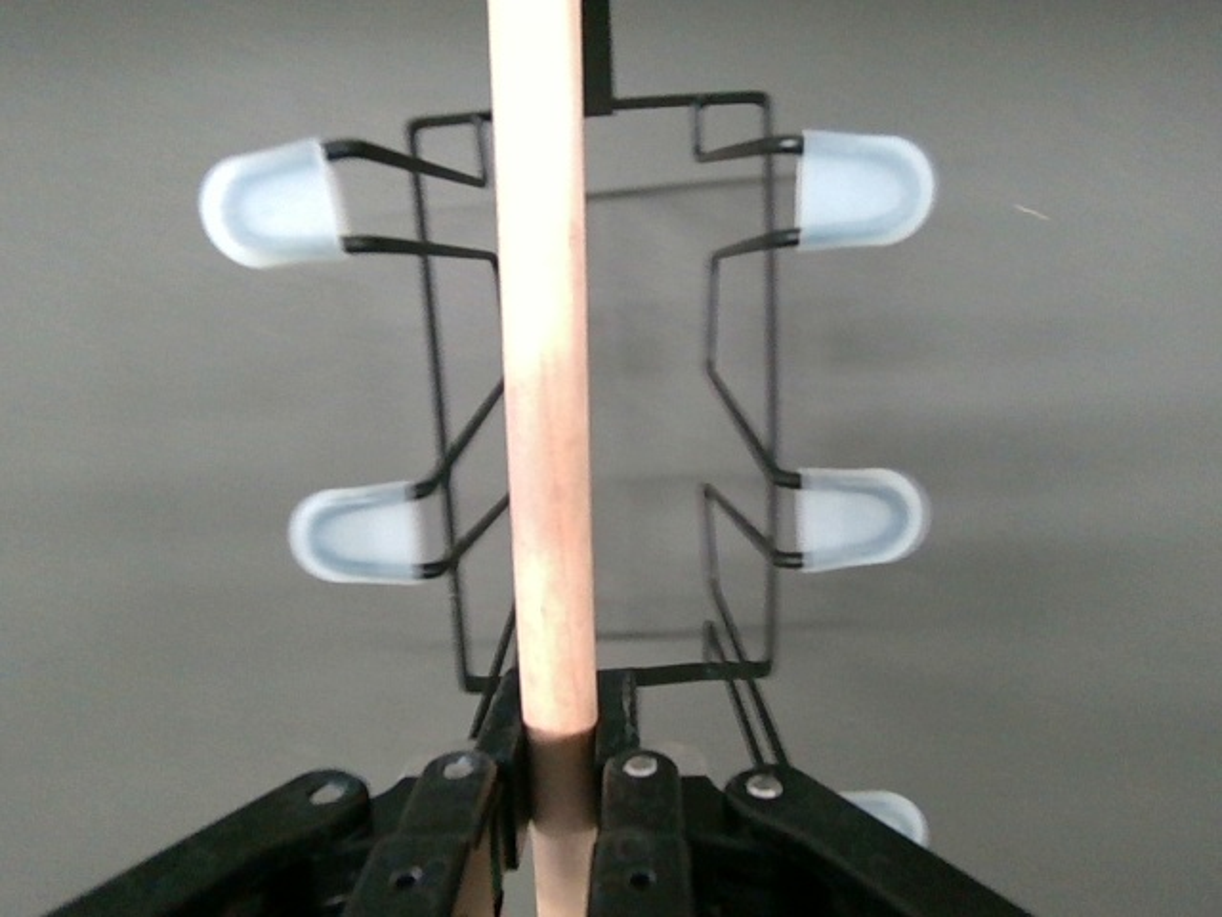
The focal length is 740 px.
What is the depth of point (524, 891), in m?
0.432
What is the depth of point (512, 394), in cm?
11.8
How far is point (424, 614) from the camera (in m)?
0.426
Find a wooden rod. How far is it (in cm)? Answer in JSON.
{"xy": [539, 383], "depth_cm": 11.7}
